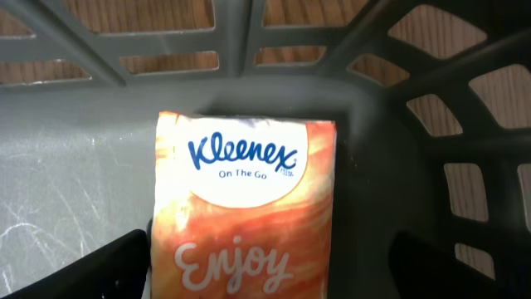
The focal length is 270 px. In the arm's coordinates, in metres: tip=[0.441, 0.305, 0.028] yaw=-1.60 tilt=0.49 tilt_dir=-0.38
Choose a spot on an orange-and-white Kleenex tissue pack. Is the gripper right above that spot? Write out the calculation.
Orange-and-white Kleenex tissue pack: pixel (242, 219)
Spot straight below the gripper: (264, 244)
Error right in the picture ≈ -0.010 m
Error up in the picture ≈ 0.015 m
Picture right, in the arm's axes = (cos(yaw), sin(yaw)) = (cos(-1.60), sin(-1.60)) = (-0.029, -1.000)
Picture up, in the arm's axes = (-sin(yaw), cos(yaw)) = (1.000, -0.029)
Move = error right × picture right + error up × picture up = -0.010 × (-0.029, -1.000) + 0.015 × (1.000, -0.029) = (0.015, 0.010) m
Target = tip + move = (0.441, 0.305) + (0.015, 0.010) = (0.456, 0.315) m
Distance to move = √(0.015² + 0.010²) = 0.018 m
Lined up (within 0.02 m)? 0.018 < 0.02, so yes
